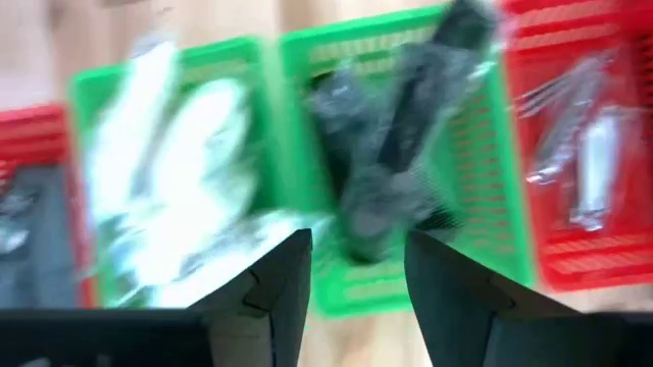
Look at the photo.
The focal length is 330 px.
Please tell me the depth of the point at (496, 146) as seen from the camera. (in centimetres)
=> 17.4 cm
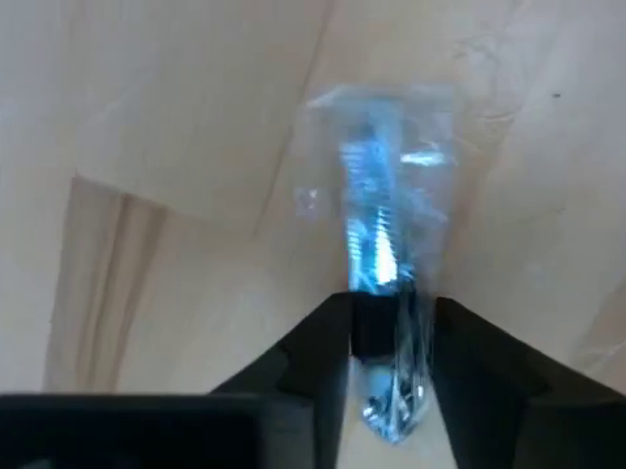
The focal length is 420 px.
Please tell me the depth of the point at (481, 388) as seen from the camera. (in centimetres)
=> 6.9 cm
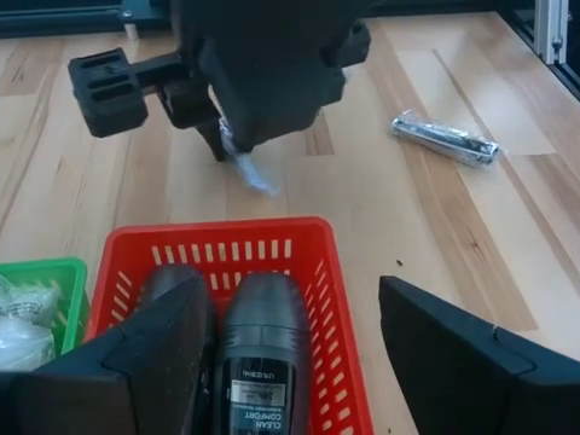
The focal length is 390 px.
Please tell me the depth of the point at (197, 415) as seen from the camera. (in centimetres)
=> 16.6 cm
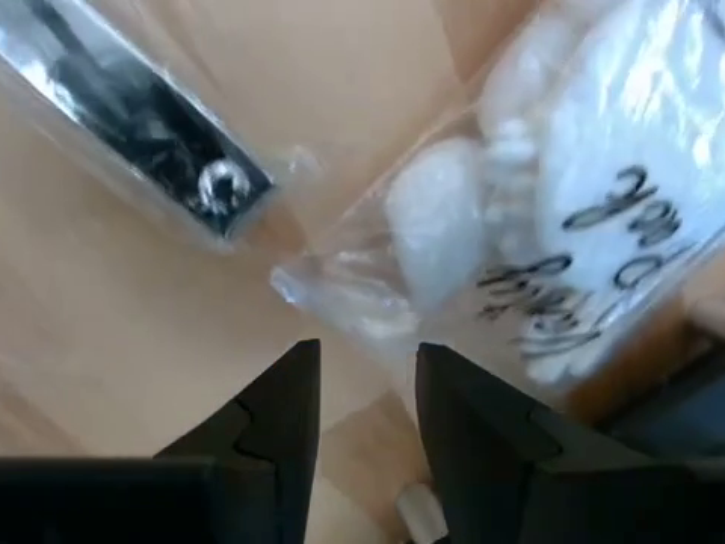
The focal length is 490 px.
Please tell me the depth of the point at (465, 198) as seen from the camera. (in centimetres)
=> 9.2 cm
